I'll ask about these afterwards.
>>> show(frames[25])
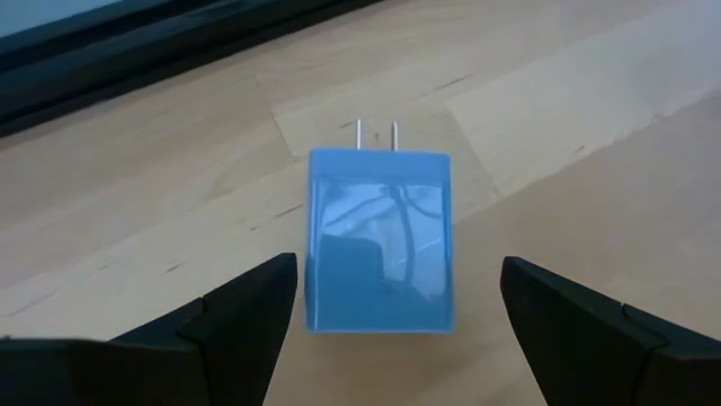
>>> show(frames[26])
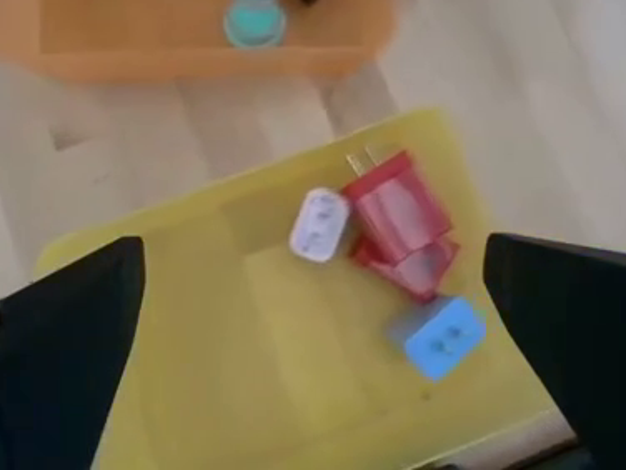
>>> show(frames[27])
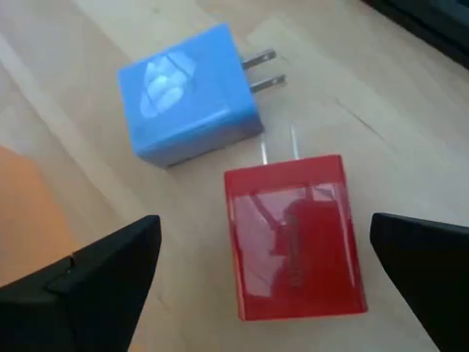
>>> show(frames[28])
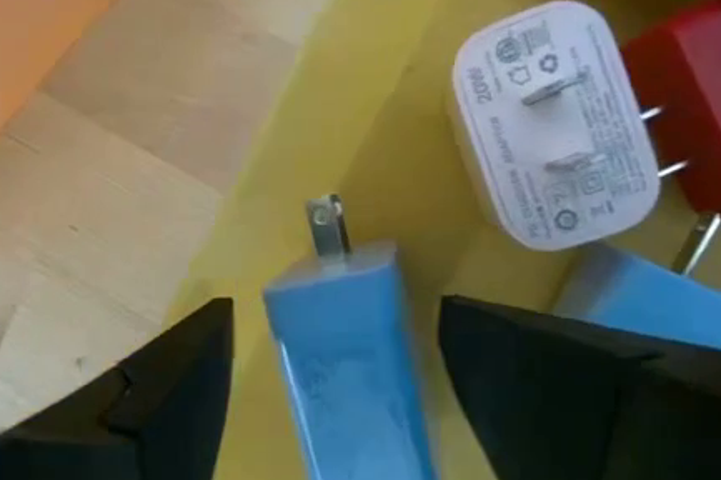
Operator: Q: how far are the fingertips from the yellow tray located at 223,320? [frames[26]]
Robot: About 268mm from the yellow tray located at 223,320.
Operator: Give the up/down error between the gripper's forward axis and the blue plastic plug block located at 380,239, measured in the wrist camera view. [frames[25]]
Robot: About 10mm up.
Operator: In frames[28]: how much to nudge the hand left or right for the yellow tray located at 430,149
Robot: Looks like 26mm right.
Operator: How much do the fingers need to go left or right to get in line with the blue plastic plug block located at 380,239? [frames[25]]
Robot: About 5mm left, I think.
